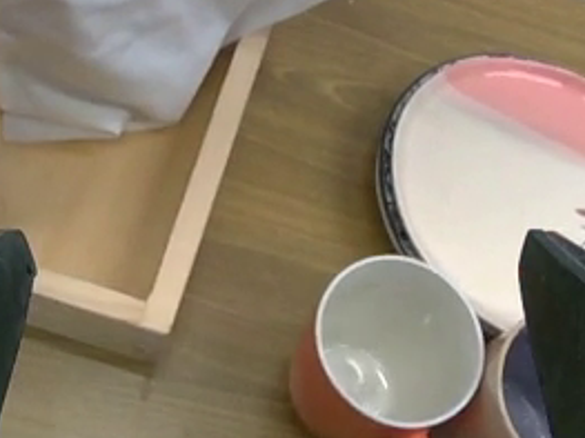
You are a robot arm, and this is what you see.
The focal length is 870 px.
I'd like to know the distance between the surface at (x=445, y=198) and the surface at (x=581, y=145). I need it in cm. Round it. 12 centimetres.
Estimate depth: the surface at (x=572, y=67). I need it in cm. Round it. 65 centimetres.
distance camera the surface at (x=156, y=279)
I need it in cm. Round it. 47 centimetres.
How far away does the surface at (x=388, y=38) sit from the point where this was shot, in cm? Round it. 62 centimetres.
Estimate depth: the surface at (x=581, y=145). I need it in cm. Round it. 57 centimetres.
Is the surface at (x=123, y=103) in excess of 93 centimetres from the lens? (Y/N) N.
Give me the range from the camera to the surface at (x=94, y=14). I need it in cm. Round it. 39 centimetres.
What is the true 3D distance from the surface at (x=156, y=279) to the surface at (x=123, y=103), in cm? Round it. 10 centimetres.
